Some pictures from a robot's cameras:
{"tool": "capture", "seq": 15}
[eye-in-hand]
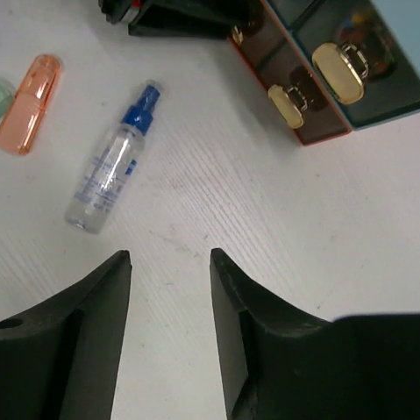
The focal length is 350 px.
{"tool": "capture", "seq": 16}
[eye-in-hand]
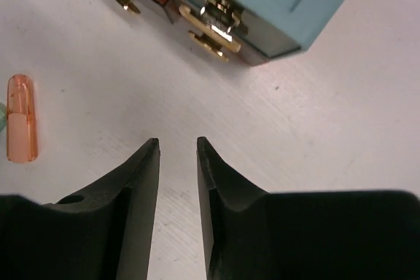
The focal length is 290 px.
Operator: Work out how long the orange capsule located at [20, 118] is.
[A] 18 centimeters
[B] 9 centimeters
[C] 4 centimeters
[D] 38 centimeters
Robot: [B]
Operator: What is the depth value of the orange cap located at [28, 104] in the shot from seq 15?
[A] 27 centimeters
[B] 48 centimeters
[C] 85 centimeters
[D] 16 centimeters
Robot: [A]
